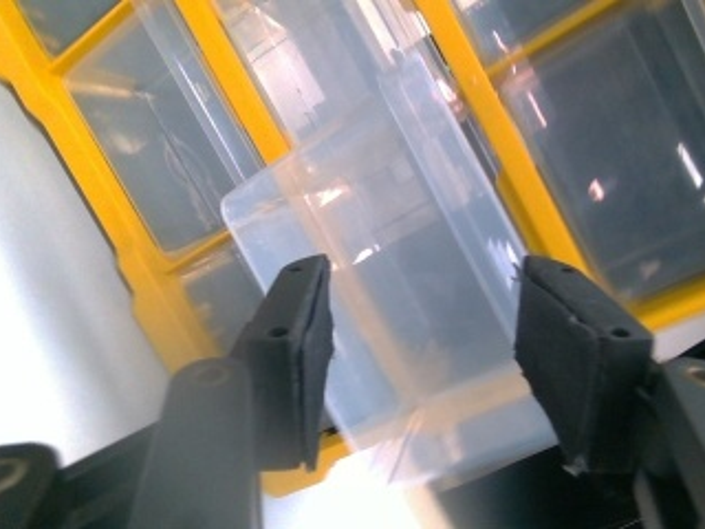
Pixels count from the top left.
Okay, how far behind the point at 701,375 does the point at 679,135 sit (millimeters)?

119 mm

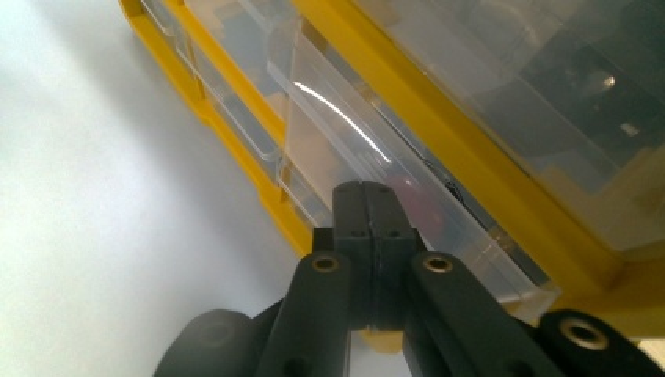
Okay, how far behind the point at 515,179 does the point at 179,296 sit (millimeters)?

168 mm

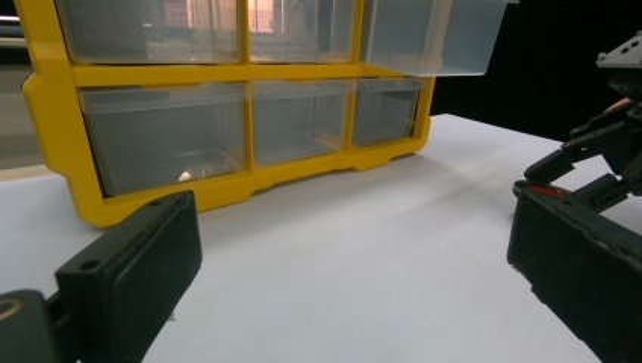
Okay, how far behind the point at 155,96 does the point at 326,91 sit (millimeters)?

88 mm

